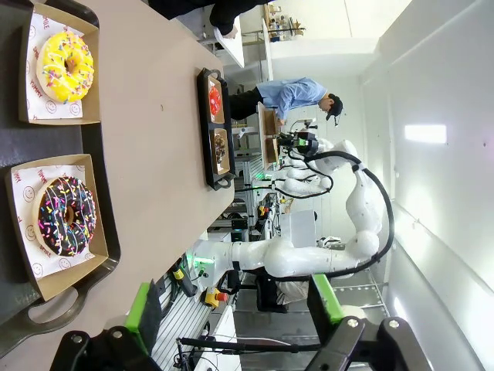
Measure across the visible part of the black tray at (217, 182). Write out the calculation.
Real size ≈ 39.8 cm
Edges: (211, 70), (221, 187)
Apparent size = √((221 - 211)² + (187 - 70)²) = 117 px
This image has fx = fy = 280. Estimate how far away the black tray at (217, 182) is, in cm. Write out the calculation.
Depth = focal length · real size / apparent size = 280 · 39.8 / 117 = 95.2 cm
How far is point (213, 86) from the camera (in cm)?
85.9
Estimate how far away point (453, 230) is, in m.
2.255
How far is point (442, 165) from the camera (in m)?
2.462
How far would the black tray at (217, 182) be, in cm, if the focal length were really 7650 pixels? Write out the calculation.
Depth = focal length · real size / apparent size = 7650 · 39.8 / 117 = 2602.3 cm
